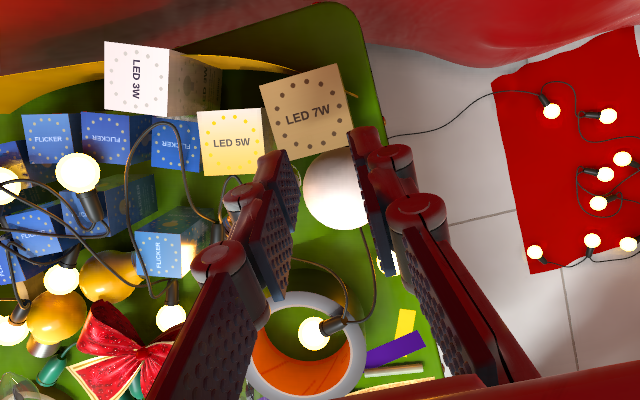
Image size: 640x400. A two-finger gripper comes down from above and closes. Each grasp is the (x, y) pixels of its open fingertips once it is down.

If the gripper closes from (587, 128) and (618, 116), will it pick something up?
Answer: Yes

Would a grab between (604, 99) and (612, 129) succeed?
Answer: Yes

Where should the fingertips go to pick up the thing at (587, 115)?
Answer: [[592, 102], [605, 132]]

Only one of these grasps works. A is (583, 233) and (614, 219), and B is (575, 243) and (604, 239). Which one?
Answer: B

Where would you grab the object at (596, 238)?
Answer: [[573, 233], [604, 252]]

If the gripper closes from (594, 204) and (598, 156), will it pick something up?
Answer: No

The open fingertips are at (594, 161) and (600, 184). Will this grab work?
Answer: Yes

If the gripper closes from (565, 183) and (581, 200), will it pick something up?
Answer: No

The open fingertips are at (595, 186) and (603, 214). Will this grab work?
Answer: Yes

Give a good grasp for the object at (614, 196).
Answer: [[593, 190], [608, 207]]

